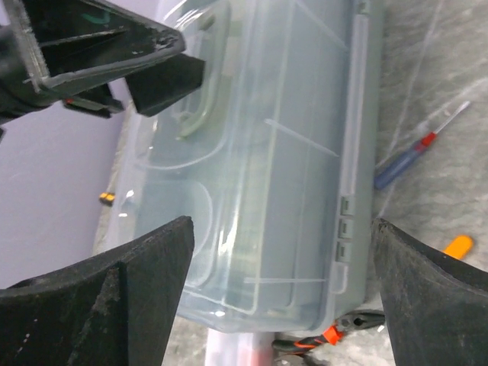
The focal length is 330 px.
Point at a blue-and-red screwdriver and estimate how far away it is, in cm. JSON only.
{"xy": [400, 164], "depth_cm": 38.1}
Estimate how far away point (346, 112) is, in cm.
32.2
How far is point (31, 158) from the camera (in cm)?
70.6
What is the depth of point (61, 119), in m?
0.752
